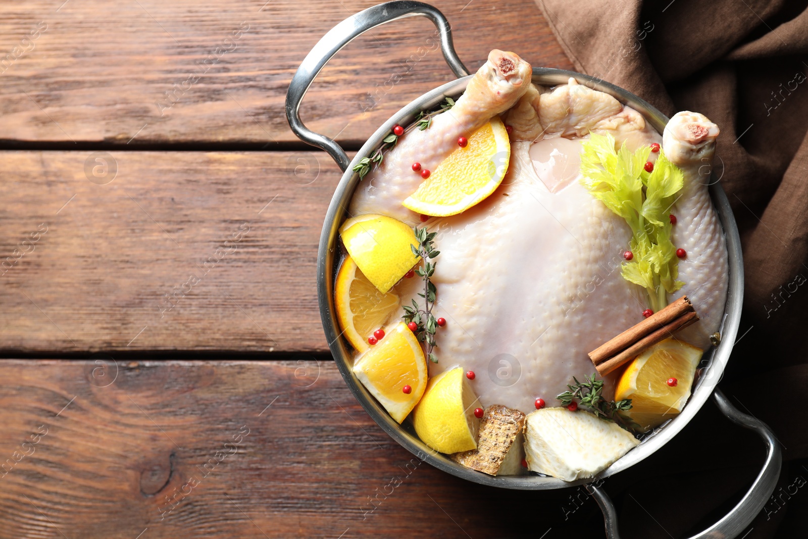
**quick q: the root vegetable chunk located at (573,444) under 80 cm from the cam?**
Yes

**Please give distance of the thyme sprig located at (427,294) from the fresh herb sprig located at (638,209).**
Around 15.9 cm

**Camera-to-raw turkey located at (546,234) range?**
Around 48.2 cm

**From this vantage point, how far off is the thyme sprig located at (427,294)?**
Around 49.6 cm

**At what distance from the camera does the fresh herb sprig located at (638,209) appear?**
Around 48.3 cm

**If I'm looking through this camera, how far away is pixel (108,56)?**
Around 61.4 cm

